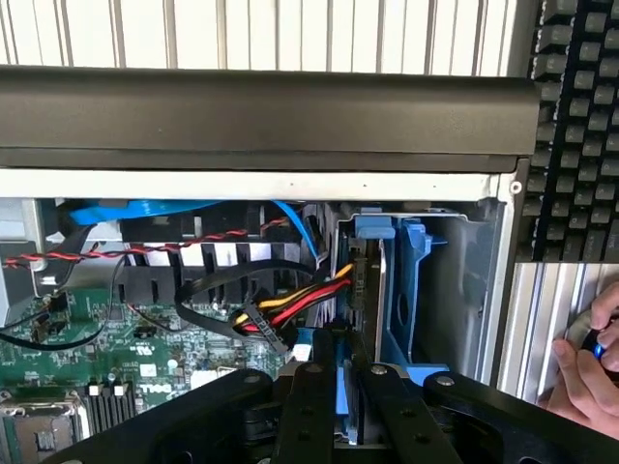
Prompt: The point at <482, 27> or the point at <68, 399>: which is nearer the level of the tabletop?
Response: The point at <482, 27>.

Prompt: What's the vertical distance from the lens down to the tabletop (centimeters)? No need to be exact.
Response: 32 cm.

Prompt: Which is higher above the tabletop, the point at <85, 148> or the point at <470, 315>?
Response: The point at <85, 148>.

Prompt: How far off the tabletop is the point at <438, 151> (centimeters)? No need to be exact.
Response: 18 cm.

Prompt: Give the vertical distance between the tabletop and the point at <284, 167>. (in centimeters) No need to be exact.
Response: 18 cm.

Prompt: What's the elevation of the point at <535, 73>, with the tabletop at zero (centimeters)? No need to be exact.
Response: 3 cm.

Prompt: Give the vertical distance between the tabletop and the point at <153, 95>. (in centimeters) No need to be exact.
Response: 18 cm.

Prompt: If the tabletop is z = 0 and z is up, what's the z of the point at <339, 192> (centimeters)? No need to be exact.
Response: 18 cm.

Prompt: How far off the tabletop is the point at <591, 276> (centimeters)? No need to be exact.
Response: 0 cm.

